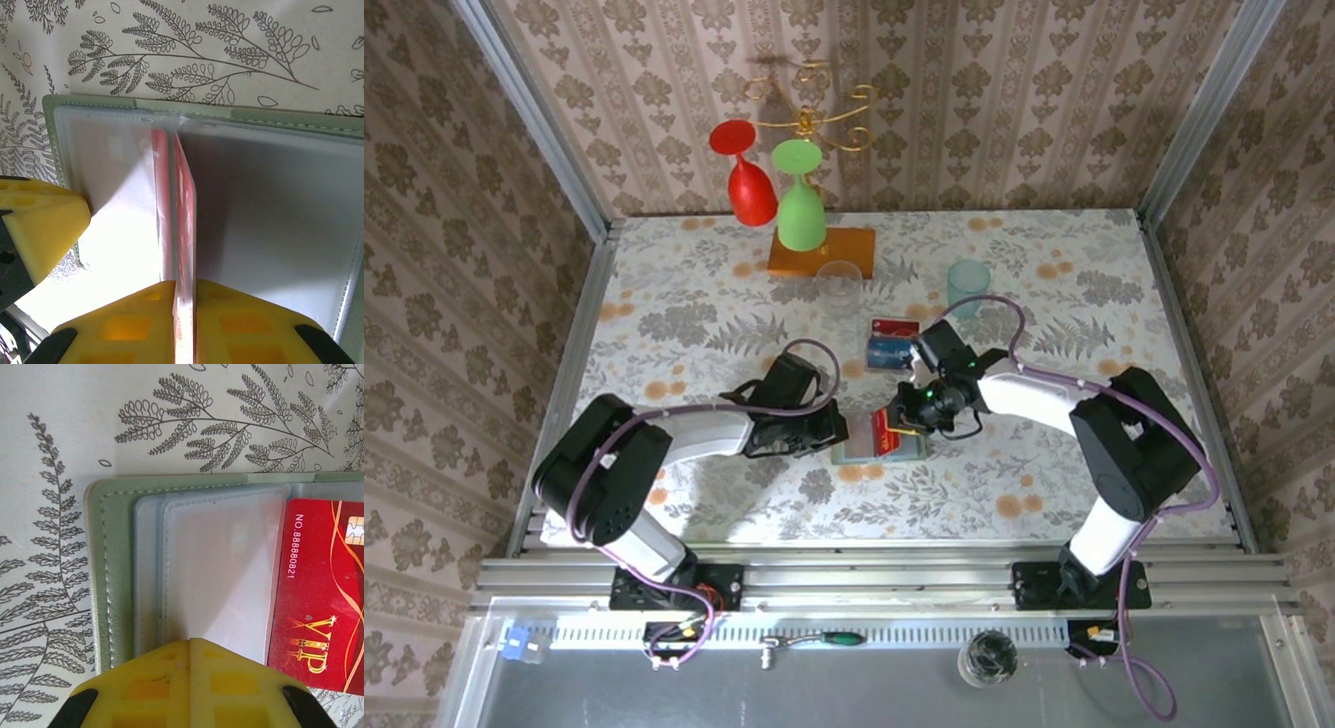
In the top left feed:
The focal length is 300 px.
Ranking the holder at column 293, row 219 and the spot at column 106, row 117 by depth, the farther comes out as the spot at column 106, row 117.
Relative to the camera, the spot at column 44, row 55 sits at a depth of 148 millimetres.
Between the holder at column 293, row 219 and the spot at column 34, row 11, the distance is 150 millimetres.
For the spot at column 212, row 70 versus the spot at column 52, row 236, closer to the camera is the spot at column 212, row 70.
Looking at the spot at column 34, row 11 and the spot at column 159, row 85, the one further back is the spot at column 34, row 11.
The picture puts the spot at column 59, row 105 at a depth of 149 millimetres.
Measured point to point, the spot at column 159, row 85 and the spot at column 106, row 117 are 32 millimetres apart.
